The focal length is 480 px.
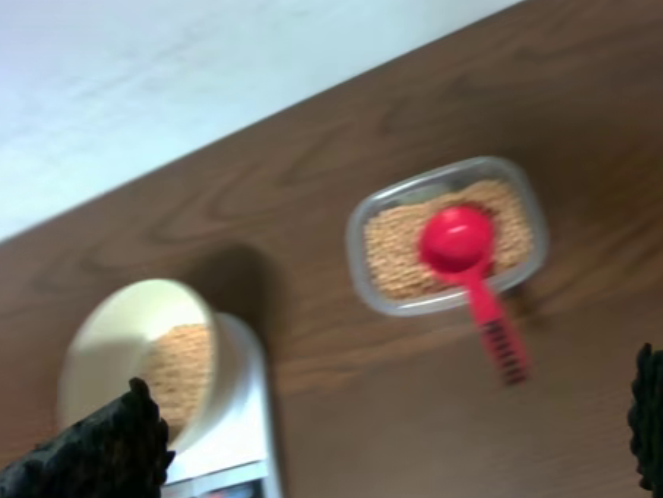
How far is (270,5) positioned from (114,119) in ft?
0.784

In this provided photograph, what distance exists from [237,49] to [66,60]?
0.560 feet

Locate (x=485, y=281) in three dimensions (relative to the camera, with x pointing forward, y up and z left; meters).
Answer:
(0.359, -0.026, -0.119)

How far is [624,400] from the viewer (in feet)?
1.154

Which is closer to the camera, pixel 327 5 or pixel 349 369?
pixel 349 369

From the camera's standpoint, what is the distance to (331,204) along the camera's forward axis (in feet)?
1.756

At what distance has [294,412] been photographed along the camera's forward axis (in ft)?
1.538

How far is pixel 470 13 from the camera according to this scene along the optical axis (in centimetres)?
52.9

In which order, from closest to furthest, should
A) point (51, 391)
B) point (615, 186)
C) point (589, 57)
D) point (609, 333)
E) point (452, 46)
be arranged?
point (609, 333)
point (615, 186)
point (589, 57)
point (452, 46)
point (51, 391)

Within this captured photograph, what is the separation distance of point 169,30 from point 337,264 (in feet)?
0.958

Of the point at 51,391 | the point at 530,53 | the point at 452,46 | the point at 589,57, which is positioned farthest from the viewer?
the point at 51,391

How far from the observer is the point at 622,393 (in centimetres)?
35.4

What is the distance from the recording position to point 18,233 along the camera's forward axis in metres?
0.762

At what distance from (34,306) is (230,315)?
0.335 metres

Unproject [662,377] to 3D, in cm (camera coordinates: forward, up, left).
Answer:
(7.6, -2.2, -5.7)

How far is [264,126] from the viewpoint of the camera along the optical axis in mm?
622

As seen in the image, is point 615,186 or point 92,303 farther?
point 92,303

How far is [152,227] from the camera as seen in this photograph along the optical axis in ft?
2.111

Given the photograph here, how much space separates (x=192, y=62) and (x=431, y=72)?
267mm

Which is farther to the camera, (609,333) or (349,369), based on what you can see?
(349,369)

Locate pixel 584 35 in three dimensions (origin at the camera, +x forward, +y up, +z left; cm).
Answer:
(47.6, 22.8, -27.0)

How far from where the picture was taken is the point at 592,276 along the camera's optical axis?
1.290ft

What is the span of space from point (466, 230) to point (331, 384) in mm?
198
